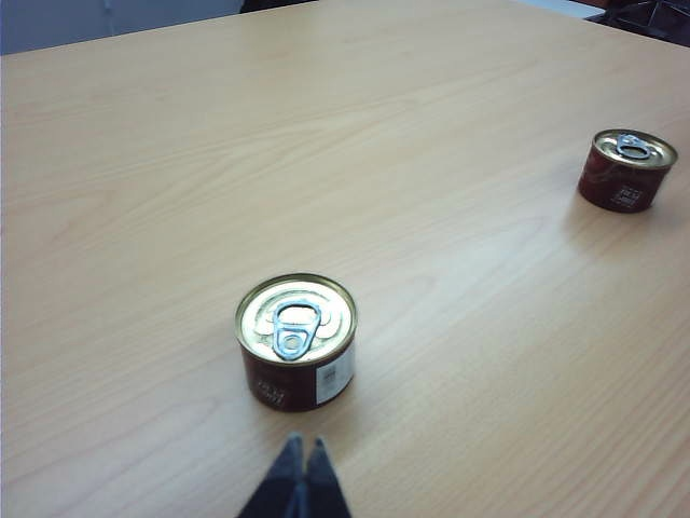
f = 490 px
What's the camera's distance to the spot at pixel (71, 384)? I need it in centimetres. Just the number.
24
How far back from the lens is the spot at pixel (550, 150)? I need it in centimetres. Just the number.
42
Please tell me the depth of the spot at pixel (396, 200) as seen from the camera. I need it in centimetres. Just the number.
36
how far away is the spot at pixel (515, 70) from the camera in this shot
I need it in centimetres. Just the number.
57
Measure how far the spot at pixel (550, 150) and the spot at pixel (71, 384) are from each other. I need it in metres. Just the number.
0.39
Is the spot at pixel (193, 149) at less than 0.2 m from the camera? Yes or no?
no
